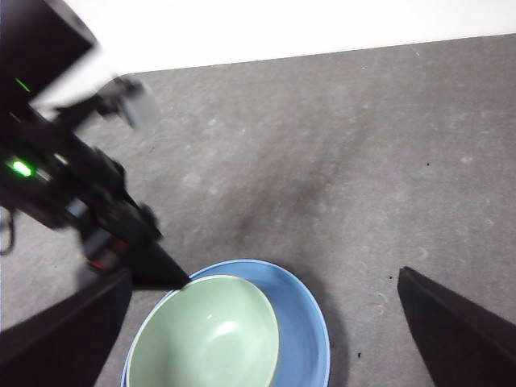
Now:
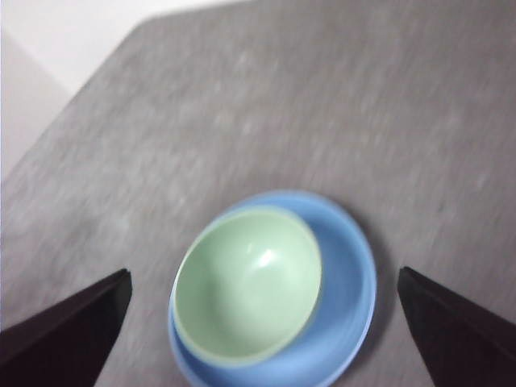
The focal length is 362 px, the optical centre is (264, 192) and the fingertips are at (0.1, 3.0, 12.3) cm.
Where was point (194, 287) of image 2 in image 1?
[150, 357]
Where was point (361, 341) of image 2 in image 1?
out of view
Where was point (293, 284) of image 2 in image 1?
[251, 355]
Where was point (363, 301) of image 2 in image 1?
[318, 373]
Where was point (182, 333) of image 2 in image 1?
out of view
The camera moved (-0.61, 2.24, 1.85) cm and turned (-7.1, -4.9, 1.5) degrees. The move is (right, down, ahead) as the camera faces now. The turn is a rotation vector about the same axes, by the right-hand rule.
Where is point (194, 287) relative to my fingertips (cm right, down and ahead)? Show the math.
Same point in image 1: (150, 357)
Lens distortion: small
With the camera's turn undone = (150, 357) rotated by (7.1, 4.9, -1.5) degrees = (191, 305)
Parallax in y = 305 - 287 = 18 px
Pixels from centre = 305 - 192 = 113 px
Depth = (focal length * move down - pixels from centre * move ahead) / parallax = (362 * 2.24 - 113 * 1.85) / 18 = (810.88 - 209.05) / 18 = 601.83 / 18 = 33.4 cm
Right of the camera = (x - centre x) * depth / focal length = (194 - 264) * 33.4 / 362 = -6.5 cm
Down from the camera = (y - centre y) * depth / focal length = (287 - 192) * 33.4 / 362 = 8.8 cm
From the fingertips = (right, down, depth) - fingertips = (-6.5, 8.8, 33.4) - (0.1, 3.0, 12.3) = (-6.6, 5.8, 21.1) cm
Would the fingertips close on that exact spot? no
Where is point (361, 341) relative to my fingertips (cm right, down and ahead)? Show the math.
Same point in image 1: out of view, so can't triangulate
Depth by eye ~ 27.5 cm
Right of the camera = (x - centre x) * depth / focal length = (361 - 264) * 27.5 / 362 = 7.4 cm
Down from the camera = (y - centre y) * depth / focal length = (341 - 192) * 27.5 / 362 = 11.3 cm
From the fingertips = (right, down, depth) - fingertips = (7.4, 11.3, 27.5) - (0.1, 3.0, 12.3) = (7.3, 8.3, 15.2) cm
Would the fingertips close on that exact spot? no
